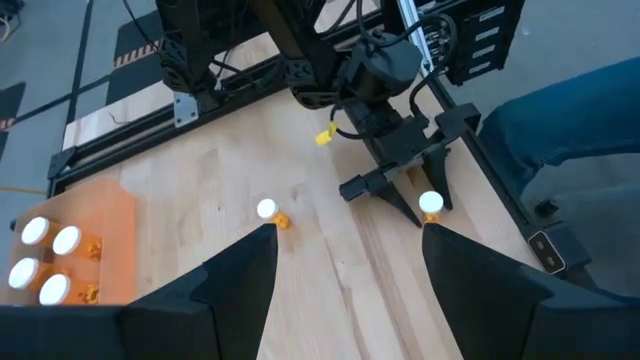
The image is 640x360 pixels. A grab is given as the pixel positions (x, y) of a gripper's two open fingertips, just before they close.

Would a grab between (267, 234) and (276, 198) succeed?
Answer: Yes

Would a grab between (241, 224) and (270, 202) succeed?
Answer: No

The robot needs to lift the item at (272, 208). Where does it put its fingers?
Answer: [[264, 228], [286, 203]]

